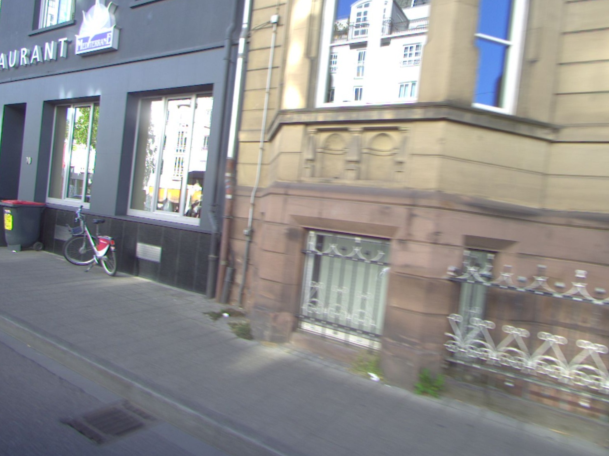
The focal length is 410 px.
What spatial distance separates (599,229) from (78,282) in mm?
7223

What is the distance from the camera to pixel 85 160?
933 centimetres

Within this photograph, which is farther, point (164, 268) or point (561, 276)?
point (164, 268)

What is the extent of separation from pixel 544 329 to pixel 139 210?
7726 millimetres

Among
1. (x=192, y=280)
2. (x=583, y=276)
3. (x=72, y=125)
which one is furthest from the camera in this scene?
(x=72, y=125)

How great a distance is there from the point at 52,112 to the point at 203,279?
21.6 ft

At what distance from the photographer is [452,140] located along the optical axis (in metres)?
3.80

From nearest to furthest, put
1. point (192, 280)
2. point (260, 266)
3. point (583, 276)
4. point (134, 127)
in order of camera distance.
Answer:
point (583, 276) → point (260, 266) → point (192, 280) → point (134, 127)

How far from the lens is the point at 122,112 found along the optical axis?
321 inches

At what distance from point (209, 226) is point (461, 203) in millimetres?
4240

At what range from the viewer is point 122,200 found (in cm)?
826

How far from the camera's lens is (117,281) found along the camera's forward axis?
7062mm

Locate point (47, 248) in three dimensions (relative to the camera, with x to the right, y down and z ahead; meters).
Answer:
(-5.74, 0.45, 9.38)

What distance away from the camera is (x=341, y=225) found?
432 cm

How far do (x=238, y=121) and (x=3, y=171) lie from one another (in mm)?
8500

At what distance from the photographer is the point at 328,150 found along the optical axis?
4673mm

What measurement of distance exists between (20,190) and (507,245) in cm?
1108

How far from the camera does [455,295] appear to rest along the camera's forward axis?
3740mm

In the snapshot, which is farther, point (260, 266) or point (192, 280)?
point (192, 280)

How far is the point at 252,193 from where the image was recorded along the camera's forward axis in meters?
6.11

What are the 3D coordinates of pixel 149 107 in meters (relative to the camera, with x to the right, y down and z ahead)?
(-3.23, -2.42, 8.72)

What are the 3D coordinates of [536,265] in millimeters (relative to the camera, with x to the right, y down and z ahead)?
(2336, 361, 3975)

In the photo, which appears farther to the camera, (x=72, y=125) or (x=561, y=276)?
(x=72, y=125)
